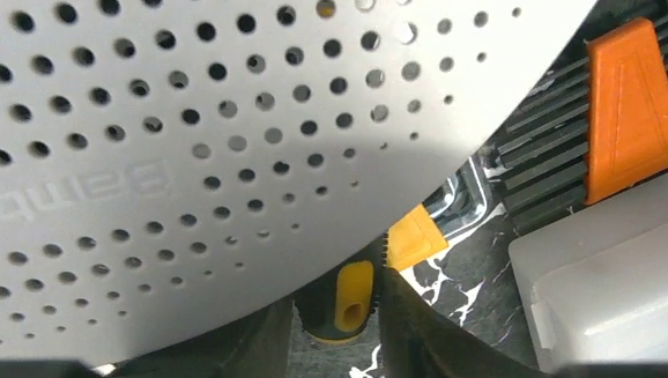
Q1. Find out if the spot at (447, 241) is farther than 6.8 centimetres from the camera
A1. Yep.

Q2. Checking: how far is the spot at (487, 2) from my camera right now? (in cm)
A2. 6.9 centimetres.

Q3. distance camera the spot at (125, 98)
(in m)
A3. 0.070 metres.

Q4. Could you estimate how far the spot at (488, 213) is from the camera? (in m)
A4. 0.153 metres.

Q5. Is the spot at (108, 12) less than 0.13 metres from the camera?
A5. Yep.

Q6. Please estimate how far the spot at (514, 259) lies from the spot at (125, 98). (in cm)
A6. 12.4 centimetres.

